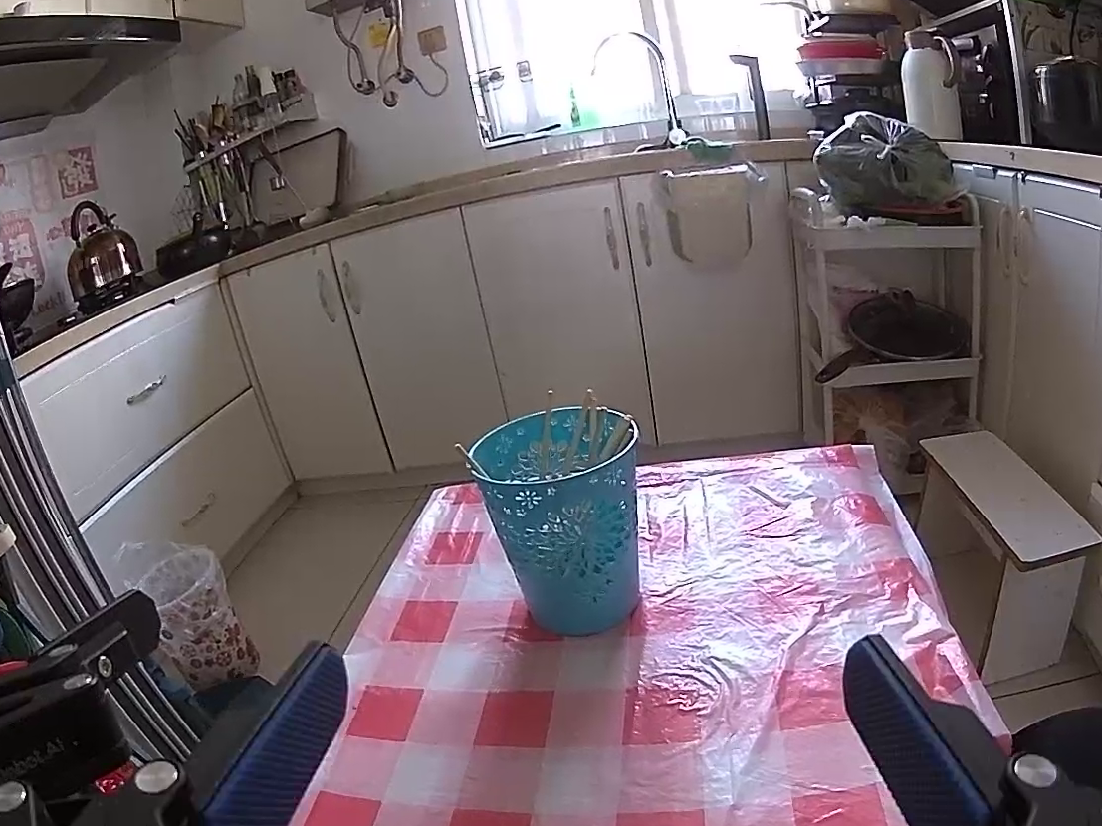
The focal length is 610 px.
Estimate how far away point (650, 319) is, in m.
1.383
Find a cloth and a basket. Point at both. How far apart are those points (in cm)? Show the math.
Cloth: pixel (654, 804), depth ≈ 34.7 cm
Basket: pixel (571, 544), depth ≈ 45.3 cm
Offset in the image plane ≈ 16.6 cm
Depth offset = 45.3 − 34.7 = 10.6 cm
Distance = √(offset in the image plane² + depth offset²) = √(16.6² + 10.6²) = 19.7 cm
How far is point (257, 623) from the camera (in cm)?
127.2
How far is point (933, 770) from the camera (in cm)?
7.8
